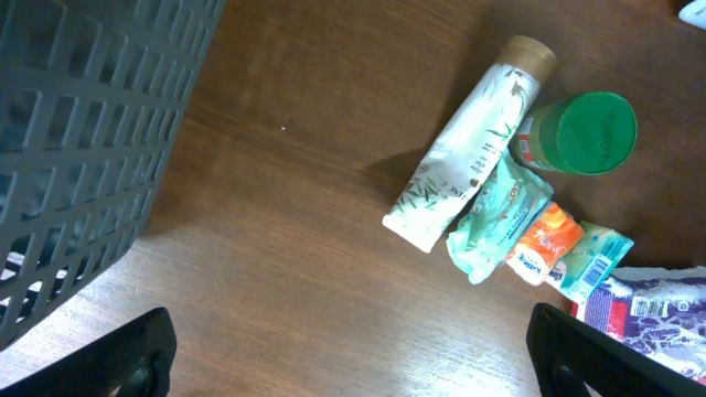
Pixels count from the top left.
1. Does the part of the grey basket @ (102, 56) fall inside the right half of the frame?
no
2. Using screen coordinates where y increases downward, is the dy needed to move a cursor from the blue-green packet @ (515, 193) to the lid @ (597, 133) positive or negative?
negative
